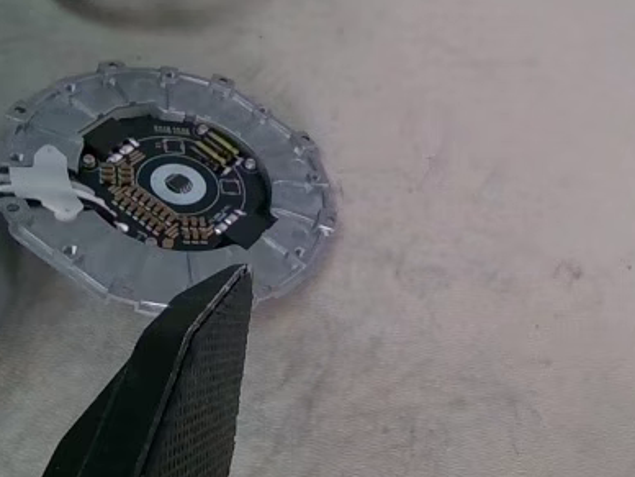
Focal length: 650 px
Input: Depth of the table at pixel (x=558, y=15) from the viewer? A rough figure will do.
Output: I'd estimate 0.27m.
Input: Does the spot at (x=514, y=10) or the lid at pixel (x=162, y=184) sit farther from the camera?
Output: That would be the spot at (x=514, y=10).
Input: Give me the direct distance from the lid at pixel (x=162, y=184) to the table at pixel (x=558, y=15). A rough figure will do.
Output: Straight line: 0.19m.
Input: Checking: how far is the spot at (x=514, y=10) from the spot at (x=560, y=166)? A rough figure will do.
Output: 0.09m or so.
Input: Looking at this photo, what's the depth of the spot at (x=51, y=254)? A rough figure will do.
Output: Estimated at 0.15m.
